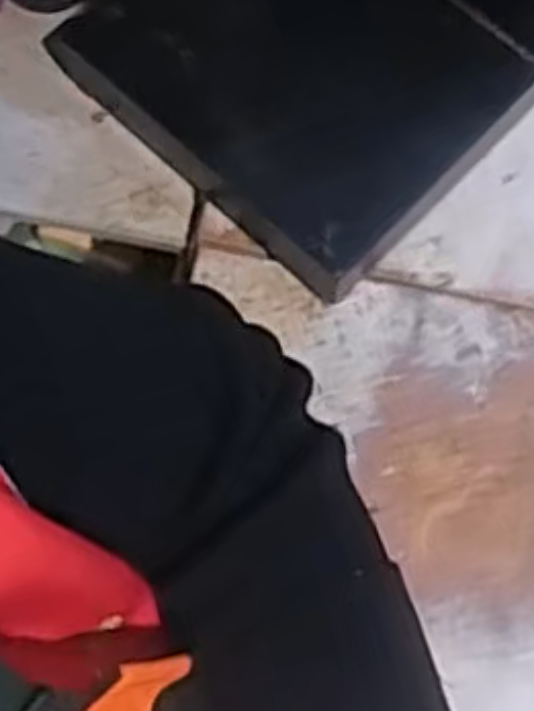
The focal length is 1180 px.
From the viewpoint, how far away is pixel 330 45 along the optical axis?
29.41 inches

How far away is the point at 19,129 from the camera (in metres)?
0.804

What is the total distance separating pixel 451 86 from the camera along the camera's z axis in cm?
73.6

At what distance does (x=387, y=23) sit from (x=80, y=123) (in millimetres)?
221

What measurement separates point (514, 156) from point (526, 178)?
1.7 cm

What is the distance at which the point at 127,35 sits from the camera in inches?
29.73

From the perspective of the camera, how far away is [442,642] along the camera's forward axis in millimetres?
707

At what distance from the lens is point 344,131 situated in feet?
2.398

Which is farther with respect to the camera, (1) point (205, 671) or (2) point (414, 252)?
(2) point (414, 252)

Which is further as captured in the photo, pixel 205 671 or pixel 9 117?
pixel 9 117

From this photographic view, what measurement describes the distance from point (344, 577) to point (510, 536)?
0.340 m

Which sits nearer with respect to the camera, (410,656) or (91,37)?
(410,656)

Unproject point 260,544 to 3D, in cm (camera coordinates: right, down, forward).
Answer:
(-0.2, 6.2, 40.4)

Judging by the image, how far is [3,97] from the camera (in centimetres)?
81.2

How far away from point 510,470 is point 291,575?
1.170 ft

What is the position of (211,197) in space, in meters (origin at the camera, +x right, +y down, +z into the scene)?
(-0.036, -0.105, 0.770)

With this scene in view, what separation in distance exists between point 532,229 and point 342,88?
158 millimetres

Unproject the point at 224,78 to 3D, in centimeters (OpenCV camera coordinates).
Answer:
(-2.8, -17.9, 74.7)

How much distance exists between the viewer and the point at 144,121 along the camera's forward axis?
2.528 ft

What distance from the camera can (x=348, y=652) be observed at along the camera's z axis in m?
0.403
